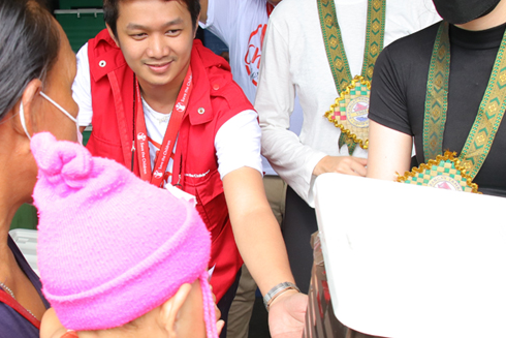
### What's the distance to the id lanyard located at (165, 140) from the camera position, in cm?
The depth is 144.3 cm.

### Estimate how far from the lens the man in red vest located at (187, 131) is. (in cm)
Roughly 146.0 cm from the viewpoint.

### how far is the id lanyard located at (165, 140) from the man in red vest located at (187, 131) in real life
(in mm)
Best guess: 43 mm.

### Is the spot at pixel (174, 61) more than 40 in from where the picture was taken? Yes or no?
Yes.

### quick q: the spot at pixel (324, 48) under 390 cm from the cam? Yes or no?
Yes.

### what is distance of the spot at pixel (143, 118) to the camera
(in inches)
58.8 in or so.

